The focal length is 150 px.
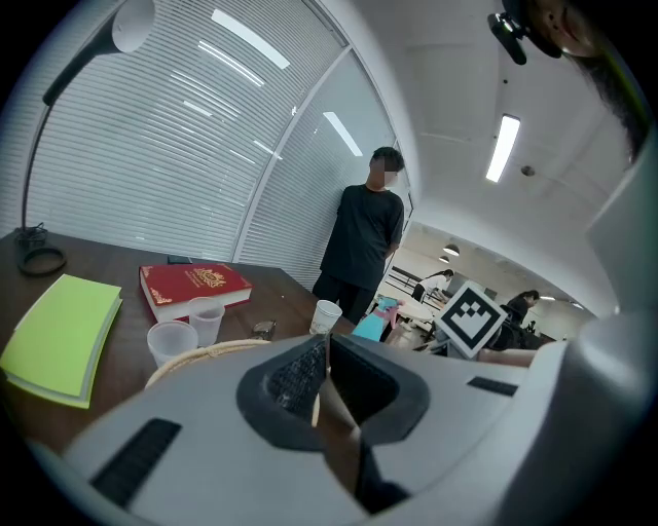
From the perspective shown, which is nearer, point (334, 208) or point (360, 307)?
point (360, 307)

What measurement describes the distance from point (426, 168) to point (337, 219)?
2.90 meters

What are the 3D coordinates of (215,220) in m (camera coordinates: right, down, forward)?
(-0.504, -0.178, 0.592)

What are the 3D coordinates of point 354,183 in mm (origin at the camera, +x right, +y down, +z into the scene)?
(216, -648, 1217)

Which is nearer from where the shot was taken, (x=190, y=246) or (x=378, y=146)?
(x=190, y=246)

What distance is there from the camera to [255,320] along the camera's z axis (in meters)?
0.37

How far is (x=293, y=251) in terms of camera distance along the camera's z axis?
3.408ft

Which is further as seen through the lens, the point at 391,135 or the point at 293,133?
the point at 391,135

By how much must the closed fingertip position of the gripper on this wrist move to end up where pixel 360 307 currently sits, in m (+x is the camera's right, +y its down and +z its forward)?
(0.203, 0.263, 0.881)

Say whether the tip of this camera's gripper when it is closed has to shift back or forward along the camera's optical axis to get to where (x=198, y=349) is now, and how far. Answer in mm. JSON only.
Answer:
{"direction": "forward", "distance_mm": 27}

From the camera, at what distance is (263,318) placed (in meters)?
0.39

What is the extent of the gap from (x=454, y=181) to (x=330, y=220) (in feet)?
10.30

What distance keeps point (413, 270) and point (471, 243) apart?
215.1cm

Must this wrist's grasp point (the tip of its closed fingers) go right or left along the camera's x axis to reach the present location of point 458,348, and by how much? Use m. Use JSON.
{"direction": "right", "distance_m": 0.132}

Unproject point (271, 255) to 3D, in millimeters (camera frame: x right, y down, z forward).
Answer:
(-346, -30, 916)

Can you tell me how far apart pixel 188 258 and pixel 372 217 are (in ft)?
3.06

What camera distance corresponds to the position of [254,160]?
608mm

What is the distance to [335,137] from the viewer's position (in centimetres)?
87.5

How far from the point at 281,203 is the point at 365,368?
2.910 ft

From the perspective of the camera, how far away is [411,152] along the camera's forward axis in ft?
6.13

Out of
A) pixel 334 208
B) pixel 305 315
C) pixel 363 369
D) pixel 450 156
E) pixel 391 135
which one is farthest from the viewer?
pixel 450 156

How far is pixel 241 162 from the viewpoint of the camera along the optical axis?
1.864 ft

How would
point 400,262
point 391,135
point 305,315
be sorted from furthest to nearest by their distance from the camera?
point 400,262 > point 391,135 > point 305,315

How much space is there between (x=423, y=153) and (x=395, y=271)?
9.870 feet

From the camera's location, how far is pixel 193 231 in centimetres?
53.4

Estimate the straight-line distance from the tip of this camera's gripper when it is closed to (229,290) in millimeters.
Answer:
356

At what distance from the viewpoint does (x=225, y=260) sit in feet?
2.31
